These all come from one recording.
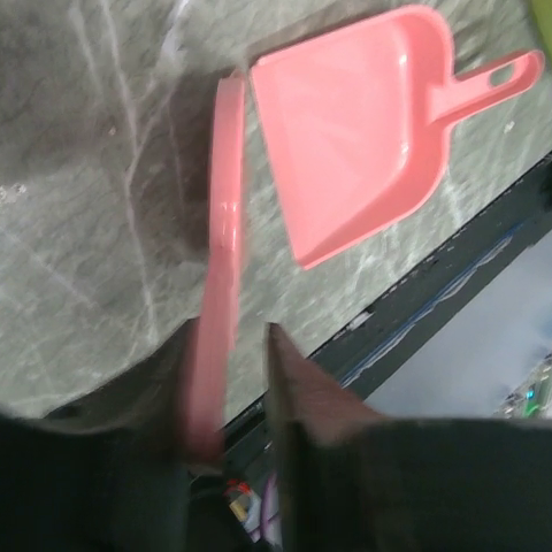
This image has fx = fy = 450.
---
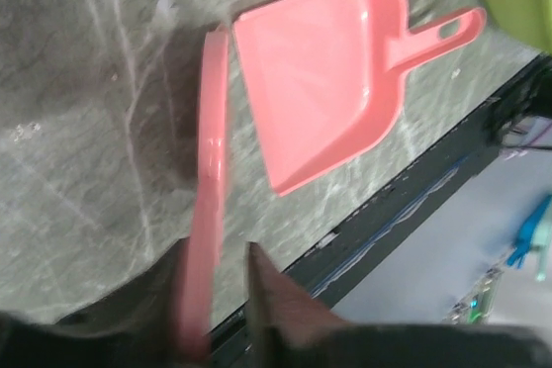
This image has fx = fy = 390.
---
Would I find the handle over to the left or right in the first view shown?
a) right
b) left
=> a
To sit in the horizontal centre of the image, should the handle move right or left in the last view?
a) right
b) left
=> b
